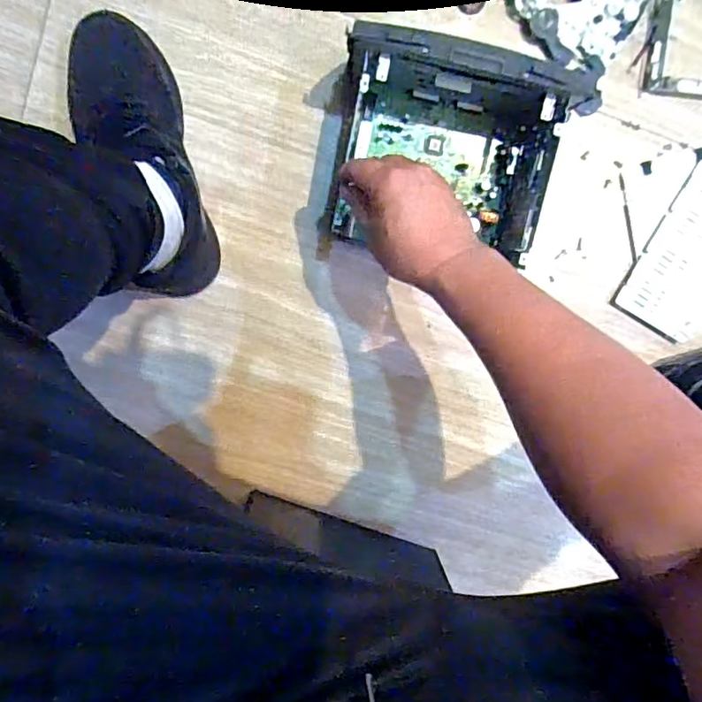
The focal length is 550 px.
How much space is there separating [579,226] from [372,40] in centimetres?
29.9

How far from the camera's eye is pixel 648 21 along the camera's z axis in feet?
1.863

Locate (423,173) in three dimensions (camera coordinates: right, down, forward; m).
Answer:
(0.053, -0.129, 0.398)

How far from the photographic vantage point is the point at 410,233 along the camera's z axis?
38.7 centimetres

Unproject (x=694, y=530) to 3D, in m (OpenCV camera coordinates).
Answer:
(0.154, 0.080, 0.245)

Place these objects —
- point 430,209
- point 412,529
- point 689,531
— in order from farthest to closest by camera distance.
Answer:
point 412,529
point 430,209
point 689,531

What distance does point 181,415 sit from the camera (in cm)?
60.5

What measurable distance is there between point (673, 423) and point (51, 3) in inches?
26.10

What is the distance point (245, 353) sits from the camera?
598 mm

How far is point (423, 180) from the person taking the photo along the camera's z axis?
15.59 inches

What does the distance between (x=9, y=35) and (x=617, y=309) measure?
27.69 inches

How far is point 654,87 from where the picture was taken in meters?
0.578

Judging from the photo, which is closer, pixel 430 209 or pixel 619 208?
pixel 430 209

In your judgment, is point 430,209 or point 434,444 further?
point 434,444

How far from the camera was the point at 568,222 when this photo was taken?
597 mm

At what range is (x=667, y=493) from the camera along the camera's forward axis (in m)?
0.257

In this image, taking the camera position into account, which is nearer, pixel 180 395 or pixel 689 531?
pixel 689 531

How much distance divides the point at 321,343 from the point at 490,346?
27.9 cm

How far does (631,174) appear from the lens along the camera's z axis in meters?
0.593

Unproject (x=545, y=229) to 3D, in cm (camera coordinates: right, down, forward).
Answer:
(21.3, -13.3, 59.8)

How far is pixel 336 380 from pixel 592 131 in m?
0.386

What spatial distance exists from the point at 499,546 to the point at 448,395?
196 millimetres

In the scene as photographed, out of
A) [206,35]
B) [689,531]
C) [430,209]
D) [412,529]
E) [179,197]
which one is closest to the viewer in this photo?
[689,531]
